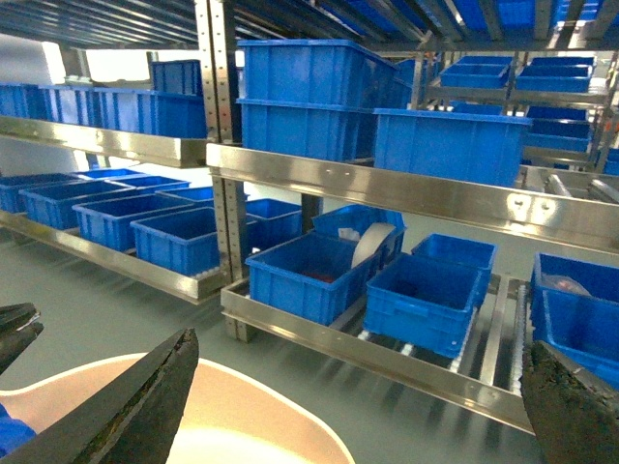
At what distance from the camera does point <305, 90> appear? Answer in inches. About 44.3 inches
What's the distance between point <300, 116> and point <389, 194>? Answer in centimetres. About 37.8 centimetres
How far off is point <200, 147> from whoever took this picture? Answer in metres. About 1.409 metres
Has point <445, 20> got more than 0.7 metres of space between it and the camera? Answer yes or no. Yes
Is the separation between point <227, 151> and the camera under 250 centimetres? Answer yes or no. Yes
